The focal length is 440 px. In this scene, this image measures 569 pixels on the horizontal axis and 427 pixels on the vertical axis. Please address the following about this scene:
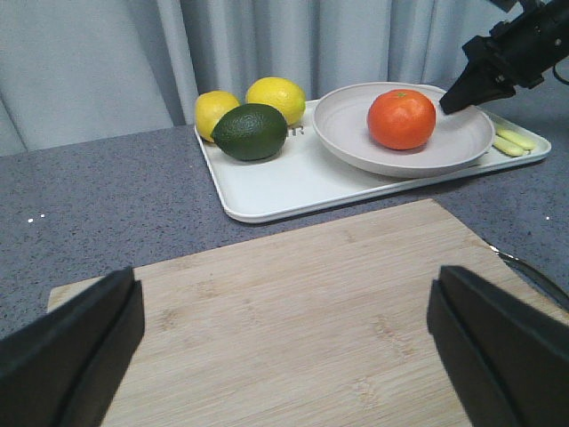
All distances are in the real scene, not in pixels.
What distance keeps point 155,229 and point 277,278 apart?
14.3 cm

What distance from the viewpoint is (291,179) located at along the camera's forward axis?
0.47 meters

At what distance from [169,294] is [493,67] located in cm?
39.1

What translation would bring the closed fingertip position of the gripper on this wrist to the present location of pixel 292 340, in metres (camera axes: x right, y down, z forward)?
(0.005, 0.057, 0.158)

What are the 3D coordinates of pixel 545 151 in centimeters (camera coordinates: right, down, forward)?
(28.6, -4.8, 48.5)

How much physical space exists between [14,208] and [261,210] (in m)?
0.25

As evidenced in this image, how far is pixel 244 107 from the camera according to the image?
1.565 feet

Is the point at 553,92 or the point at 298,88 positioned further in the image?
the point at 553,92

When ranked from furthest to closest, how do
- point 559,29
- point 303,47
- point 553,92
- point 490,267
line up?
point 553,92, point 303,47, point 559,29, point 490,267

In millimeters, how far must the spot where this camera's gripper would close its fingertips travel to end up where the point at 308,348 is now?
165

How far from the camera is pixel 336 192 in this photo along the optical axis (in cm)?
44.0

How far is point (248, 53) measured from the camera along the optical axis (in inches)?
25.02

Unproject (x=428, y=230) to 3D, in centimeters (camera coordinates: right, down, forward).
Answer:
(12.0, 2.9, 36.5)

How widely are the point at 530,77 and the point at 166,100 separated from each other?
1.431ft

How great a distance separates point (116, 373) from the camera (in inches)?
4.03

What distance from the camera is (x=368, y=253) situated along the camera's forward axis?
343mm

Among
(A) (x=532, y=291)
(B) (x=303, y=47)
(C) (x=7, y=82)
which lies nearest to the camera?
(A) (x=532, y=291)

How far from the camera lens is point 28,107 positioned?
53.7 cm

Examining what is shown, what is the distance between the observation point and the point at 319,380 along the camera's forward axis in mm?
250

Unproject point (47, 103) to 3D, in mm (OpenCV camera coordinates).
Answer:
(-290, -112, 541)

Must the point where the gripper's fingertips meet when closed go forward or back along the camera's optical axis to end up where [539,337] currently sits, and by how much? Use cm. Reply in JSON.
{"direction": "back", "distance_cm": 4.0}

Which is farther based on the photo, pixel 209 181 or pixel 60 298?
pixel 209 181

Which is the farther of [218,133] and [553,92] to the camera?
[553,92]

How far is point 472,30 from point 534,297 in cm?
55.6

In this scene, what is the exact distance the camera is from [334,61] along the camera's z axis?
2.192ft

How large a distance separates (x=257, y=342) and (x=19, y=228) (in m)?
0.28

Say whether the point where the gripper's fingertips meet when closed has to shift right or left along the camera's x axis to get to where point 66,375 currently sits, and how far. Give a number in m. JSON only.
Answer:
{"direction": "left", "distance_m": 0.040}
